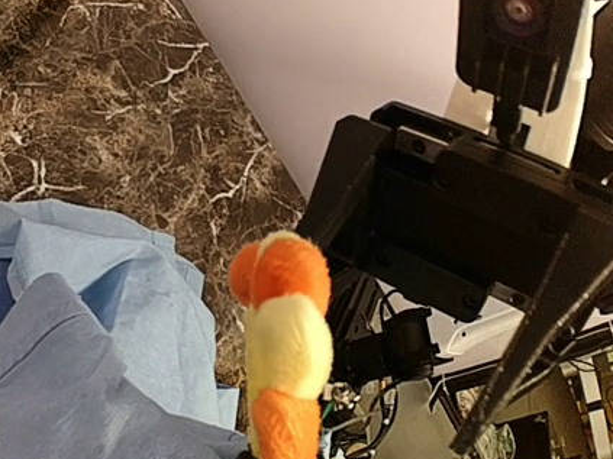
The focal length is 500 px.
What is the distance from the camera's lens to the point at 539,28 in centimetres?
12.4

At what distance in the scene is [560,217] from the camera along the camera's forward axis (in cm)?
14.8

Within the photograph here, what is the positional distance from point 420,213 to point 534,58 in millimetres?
73

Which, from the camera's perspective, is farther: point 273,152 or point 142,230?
point 273,152

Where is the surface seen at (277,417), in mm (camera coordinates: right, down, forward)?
(-4, 28, 71)

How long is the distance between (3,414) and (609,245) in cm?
21.5

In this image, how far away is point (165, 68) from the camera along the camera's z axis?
1.906 feet

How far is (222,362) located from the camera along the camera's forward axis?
1.583 ft

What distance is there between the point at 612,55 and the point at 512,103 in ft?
0.28

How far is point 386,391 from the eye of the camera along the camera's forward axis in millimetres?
724

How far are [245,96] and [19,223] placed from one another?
1.799ft

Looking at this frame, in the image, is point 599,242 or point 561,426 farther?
point 561,426

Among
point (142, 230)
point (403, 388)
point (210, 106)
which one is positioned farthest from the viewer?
point (403, 388)

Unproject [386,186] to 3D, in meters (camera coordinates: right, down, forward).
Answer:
(0.030, -0.016, 0.183)

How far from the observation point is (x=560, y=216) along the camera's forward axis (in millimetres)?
148

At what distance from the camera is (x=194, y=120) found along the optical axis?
1.954 feet

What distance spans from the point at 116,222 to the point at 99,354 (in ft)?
0.91

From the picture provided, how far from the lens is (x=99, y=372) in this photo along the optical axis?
155mm

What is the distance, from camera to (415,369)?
592 millimetres

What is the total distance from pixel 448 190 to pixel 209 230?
407 mm

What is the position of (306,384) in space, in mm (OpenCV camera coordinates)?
(0, 24, 74)

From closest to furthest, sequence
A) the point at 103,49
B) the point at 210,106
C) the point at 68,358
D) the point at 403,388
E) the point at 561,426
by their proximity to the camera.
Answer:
the point at 68,358
the point at 103,49
the point at 210,106
the point at 403,388
the point at 561,426
